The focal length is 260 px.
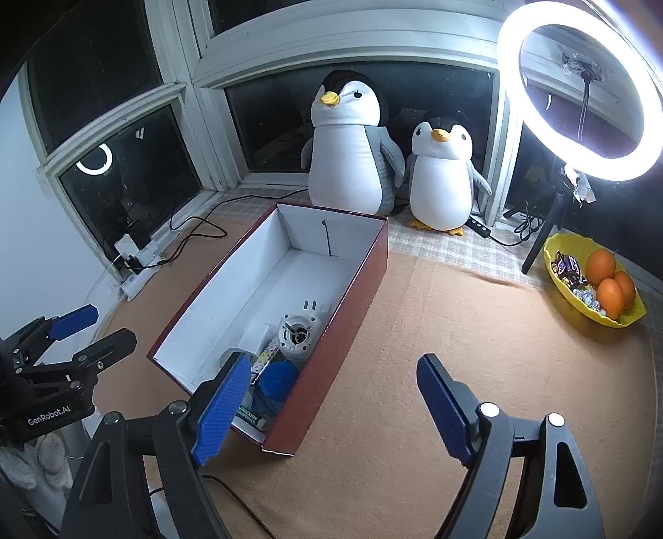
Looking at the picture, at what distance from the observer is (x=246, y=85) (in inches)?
18.57

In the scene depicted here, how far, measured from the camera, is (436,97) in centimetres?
35.6

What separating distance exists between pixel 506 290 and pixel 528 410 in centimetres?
19.9

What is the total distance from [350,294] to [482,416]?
0.687ft

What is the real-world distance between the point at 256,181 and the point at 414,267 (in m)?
0.53

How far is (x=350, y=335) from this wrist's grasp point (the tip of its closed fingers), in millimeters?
194

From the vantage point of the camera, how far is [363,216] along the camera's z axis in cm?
34.9

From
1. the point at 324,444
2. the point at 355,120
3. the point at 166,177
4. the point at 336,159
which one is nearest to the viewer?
the point at 324,444

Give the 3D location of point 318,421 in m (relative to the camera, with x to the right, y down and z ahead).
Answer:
(-0.018, 0.160, 0.278)

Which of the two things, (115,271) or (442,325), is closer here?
(442,325)

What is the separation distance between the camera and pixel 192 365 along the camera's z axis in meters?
0.32

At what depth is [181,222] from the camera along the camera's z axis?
60.5cm

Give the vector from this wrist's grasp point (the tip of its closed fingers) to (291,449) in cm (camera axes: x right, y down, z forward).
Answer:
(-4.6, 13.9, 10.6)

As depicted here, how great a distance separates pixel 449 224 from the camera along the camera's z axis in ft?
1.42

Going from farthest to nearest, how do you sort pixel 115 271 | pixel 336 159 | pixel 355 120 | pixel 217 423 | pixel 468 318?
pixel 115 271, pixel 336 159, pixel 355 120, pixel 468 318, pixel 217 423

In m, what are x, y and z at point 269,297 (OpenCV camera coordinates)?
(-0.104, 0.015, 0.408)

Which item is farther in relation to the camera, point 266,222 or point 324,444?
point 266,222

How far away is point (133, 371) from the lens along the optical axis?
0.34 meters

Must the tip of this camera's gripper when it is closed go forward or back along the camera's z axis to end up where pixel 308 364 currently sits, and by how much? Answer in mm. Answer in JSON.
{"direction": "forward", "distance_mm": 90}

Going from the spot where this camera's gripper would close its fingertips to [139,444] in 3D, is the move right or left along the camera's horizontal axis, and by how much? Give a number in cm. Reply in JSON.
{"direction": "left", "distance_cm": 6.6}

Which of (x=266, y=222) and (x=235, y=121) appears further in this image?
(x=235, y=121)

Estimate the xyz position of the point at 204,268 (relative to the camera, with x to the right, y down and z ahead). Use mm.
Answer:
(-267, -41, 481)

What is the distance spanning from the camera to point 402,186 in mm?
459

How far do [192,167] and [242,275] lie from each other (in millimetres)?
505

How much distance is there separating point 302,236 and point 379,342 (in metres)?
0.23

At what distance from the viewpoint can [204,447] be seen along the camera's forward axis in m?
0.06

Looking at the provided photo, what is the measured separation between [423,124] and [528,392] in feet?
1.44
